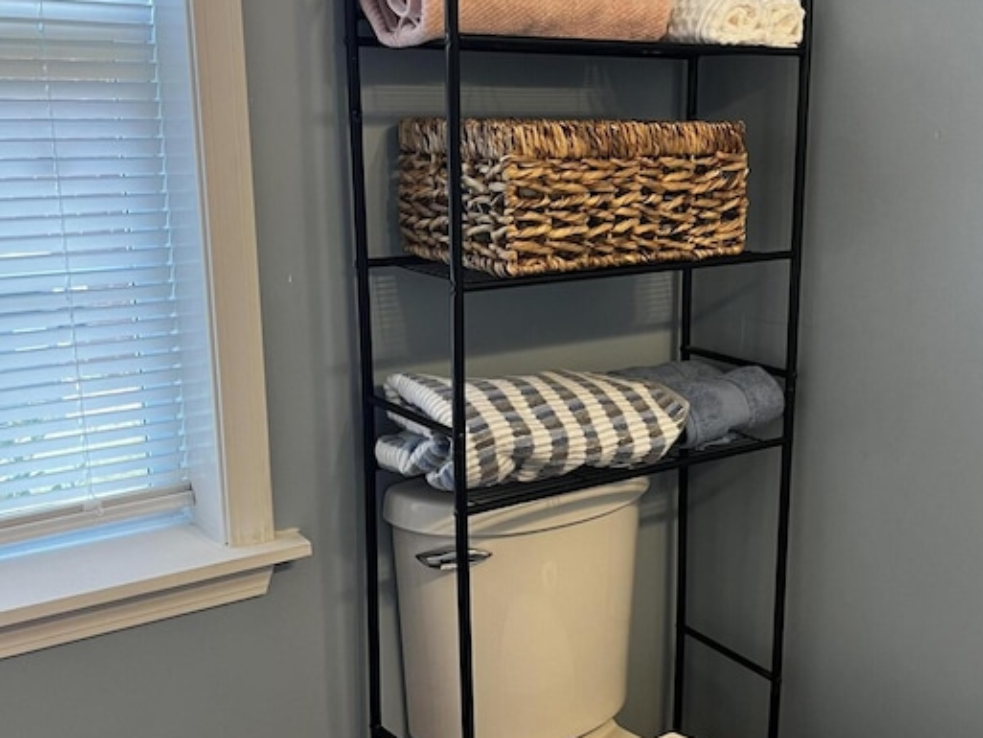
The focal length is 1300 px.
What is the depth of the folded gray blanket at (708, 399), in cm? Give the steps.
Edges: (612, 373), (782, 412)
Actual size ~ 25.8 cm
Apparent size = sqrt((782 - 612)**2 + (412 - 373)**2) = 174 px
Distance from the camera = focal length * actual size / apparent size = 1300 * 25.8 / 174 = 192.8 cm
